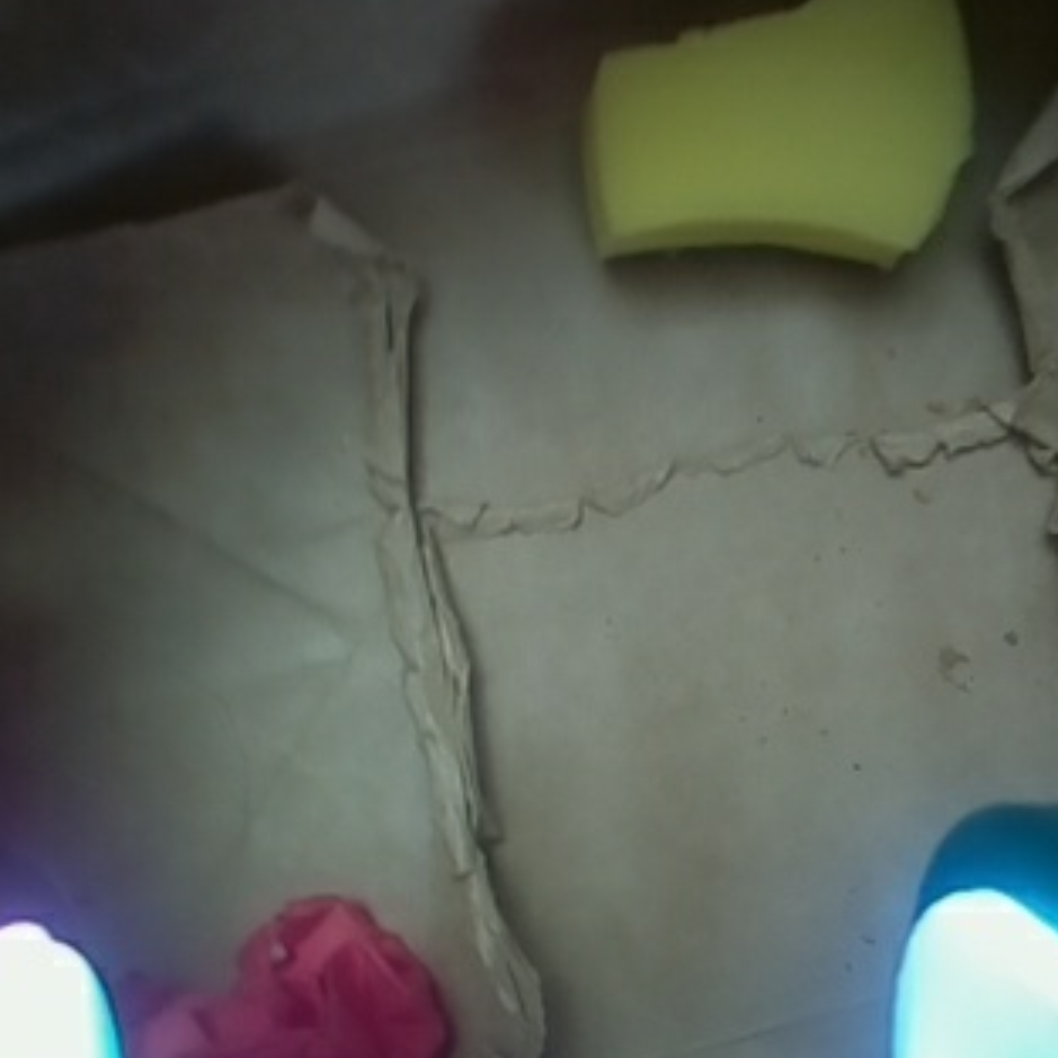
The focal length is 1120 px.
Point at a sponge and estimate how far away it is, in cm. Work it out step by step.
Location: (809, 126)
Edge pixels: (589, 104), (971, 104)
Span in pixels = 971 - 589 = 382 px
True span ≈ 5.7 cm
Depth = focal length · true span / span in pixels = 1120 · 5.7 / 382 = 16.7 cm
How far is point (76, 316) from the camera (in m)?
0.19
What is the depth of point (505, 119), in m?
0.19
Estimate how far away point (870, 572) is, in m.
0.19
